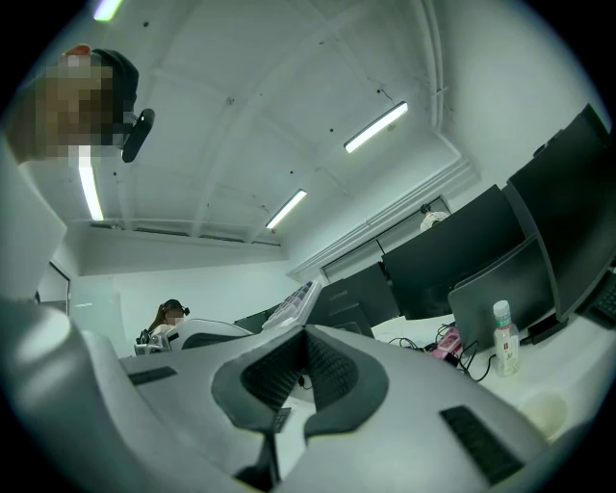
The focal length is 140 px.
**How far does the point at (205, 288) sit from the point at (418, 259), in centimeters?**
330.9 cm.

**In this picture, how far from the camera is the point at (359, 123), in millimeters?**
2072 mm.

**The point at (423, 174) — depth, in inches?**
89.4 in.

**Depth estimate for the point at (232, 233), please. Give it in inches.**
146.0 in.

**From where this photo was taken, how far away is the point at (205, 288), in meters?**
2.535 m.

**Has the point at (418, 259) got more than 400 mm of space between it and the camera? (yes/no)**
Yes.

